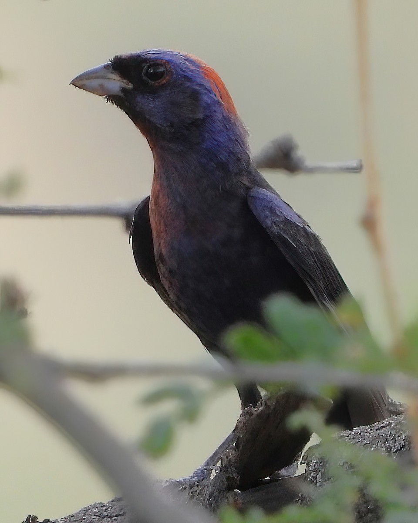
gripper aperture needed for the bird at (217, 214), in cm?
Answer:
4.2 cm
